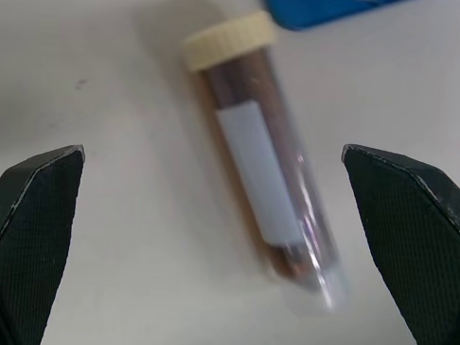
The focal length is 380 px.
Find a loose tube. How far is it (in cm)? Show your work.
Position in the image: (260, 172)
Edge pixels: (224, 24), (297, 282)
Size in the image = sqrt((297 - 224)**2 + (282 - 24)**2) = 268 px
Actual size ~ 10.3 cm
Distance = focal length * actual size / size in the image = 380 * 10.3 / 268 = 14.6 cm
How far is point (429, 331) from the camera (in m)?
0.067
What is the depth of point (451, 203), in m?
0.065
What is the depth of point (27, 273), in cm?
6.8
